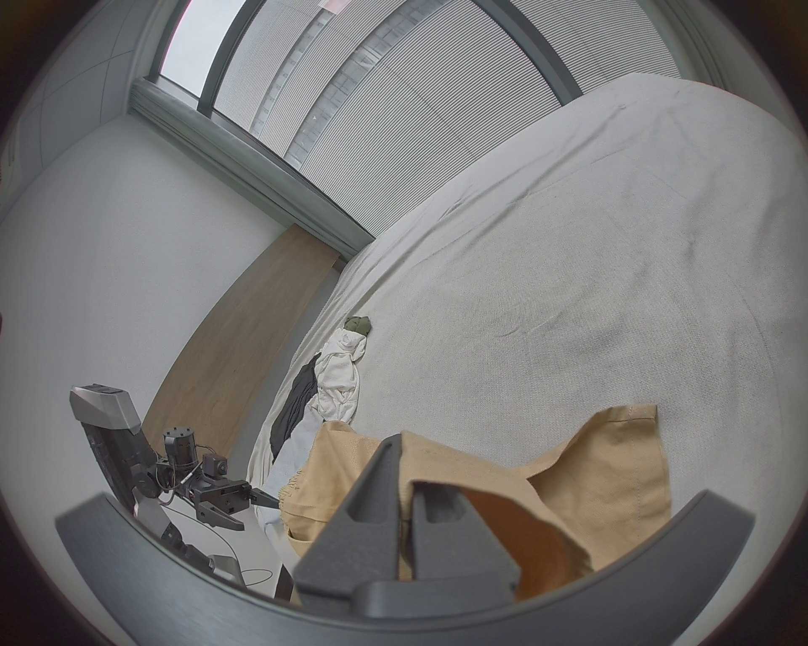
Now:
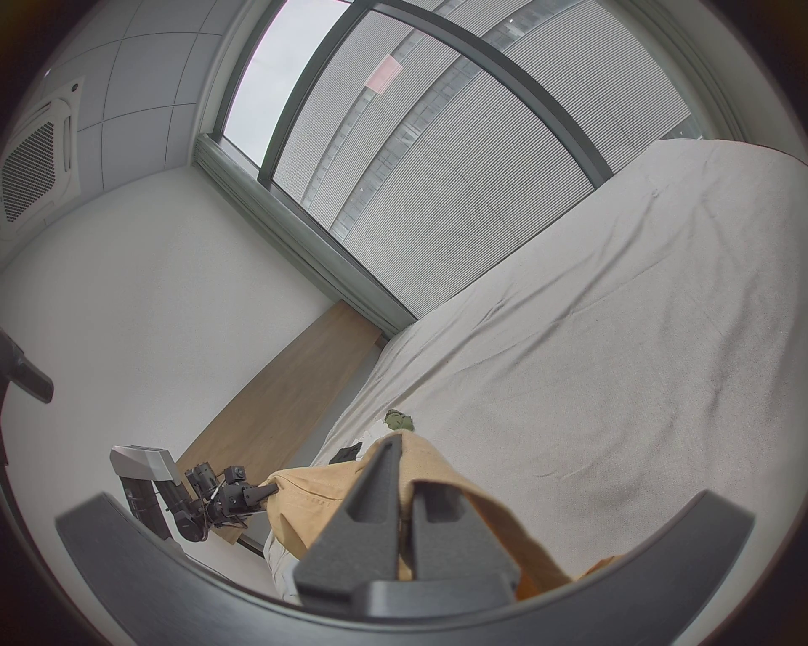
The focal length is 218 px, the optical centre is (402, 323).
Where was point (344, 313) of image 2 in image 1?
[298, 237]
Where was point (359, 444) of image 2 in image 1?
[318, 354]
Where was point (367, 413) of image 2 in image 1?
[327, 328]
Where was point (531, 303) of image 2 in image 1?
[488, 194]
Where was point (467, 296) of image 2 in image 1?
[425, 205]
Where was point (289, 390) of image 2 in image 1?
[247, 320]
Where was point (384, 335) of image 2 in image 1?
[342, 257]
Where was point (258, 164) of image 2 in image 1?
[197, 95]
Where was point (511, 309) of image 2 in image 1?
[468, 203]
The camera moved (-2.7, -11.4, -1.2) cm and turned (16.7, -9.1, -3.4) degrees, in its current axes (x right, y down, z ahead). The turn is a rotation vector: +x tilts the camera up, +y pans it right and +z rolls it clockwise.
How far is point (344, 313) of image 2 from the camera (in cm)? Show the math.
Same point in image 1: (298, 237)
Lens distortion: too large to triangulate
Estimated depth ≈ 150.6 cm
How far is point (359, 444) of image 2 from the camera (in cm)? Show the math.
Same point in image 1: (318, 354)
Lens distortion: too large to triangulate
Estimated depth ≈ 62.3 cm
